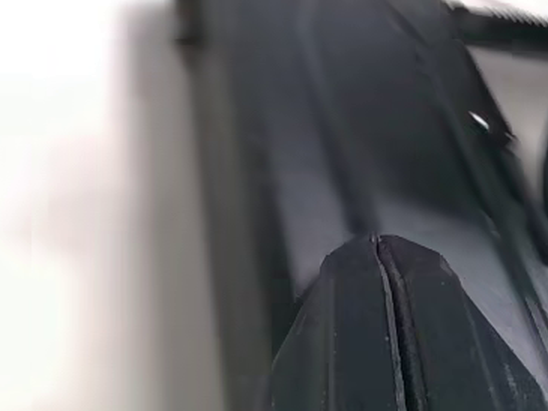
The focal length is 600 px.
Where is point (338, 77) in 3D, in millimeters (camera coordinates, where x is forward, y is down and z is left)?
(138, -30, -15)

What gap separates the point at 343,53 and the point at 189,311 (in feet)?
0.23

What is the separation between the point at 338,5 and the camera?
157 mm

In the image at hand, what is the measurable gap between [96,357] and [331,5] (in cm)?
10.4

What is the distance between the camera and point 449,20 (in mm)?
177

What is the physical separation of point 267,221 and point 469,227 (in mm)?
44

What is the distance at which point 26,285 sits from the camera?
113mm

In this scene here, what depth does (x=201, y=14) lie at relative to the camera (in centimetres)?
15.0

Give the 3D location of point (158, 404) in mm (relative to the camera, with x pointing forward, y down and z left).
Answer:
(108, 36, 21)

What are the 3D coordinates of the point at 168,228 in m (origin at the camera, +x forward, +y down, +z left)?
(0.131, 0.005, 0.022)

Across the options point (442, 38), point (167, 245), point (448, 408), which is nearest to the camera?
point (448, 408)

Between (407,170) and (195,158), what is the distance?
5.1 cm

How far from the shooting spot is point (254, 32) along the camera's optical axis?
0.14m

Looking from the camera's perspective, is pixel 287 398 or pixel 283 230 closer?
pixel 287 398

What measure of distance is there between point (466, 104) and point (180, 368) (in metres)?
0.09

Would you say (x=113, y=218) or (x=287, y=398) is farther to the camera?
(x=113, y=218)

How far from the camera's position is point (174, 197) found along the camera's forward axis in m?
0.14

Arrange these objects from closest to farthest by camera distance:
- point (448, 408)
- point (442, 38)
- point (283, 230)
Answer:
point (448, 408) < point (283, 230) < point (442, 38)

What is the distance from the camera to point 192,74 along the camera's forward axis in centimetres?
16.3

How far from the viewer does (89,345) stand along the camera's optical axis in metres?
0.11

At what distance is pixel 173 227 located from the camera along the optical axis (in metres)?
0.13

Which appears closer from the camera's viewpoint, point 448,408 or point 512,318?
point 448,408

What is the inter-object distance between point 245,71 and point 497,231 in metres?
0.06
